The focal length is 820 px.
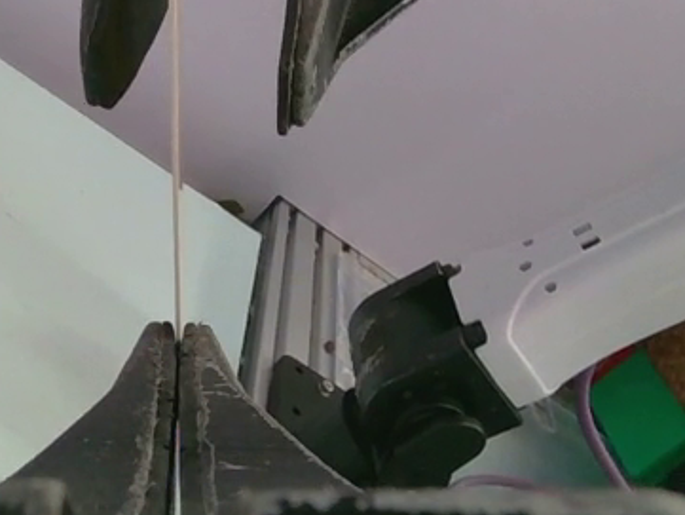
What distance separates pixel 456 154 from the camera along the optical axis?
0.716m

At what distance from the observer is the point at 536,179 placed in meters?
0.730

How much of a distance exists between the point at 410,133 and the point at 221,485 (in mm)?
645

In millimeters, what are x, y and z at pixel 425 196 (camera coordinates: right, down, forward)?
(69, -54, 739)

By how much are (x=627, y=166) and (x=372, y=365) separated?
39.7cm

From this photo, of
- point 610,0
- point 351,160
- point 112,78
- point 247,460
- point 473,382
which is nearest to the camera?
point 247,460

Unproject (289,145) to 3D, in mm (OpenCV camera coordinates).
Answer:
(-48, -97, 708)

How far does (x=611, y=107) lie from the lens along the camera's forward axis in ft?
2.279

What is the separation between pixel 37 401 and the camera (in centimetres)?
39.1

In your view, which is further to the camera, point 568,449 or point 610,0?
point 568,449

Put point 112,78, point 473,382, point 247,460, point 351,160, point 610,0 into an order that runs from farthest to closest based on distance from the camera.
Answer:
point 351,160 > point 610,0 > point 473,382 > point 112,78 > point 247,460

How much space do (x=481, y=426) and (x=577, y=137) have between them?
380mm

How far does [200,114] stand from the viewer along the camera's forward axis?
2.265 ft

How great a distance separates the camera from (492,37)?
0.661 m

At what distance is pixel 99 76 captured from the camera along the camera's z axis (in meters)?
0.137

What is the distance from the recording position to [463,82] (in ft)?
2.237

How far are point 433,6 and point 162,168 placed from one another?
9.59 inches

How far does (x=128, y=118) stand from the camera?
0.678 m

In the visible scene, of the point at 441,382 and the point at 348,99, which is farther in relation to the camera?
the point at 348,99

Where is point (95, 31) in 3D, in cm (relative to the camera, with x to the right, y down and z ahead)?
(-4.2, -3.9, 13.3)

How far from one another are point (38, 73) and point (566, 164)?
45.1 centimetres

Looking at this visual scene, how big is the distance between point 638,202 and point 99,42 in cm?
31.5

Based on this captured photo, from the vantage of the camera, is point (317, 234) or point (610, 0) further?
point (317, 234)
